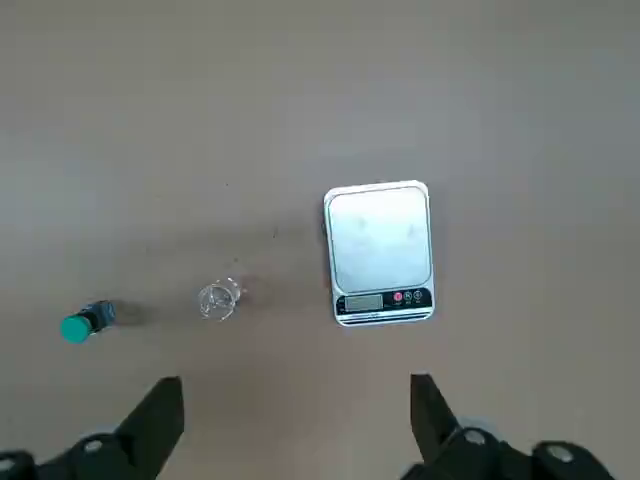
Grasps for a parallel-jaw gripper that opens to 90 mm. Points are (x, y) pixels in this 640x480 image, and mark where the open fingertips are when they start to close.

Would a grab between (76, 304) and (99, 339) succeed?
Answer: Yes

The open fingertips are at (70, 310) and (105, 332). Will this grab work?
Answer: Yes

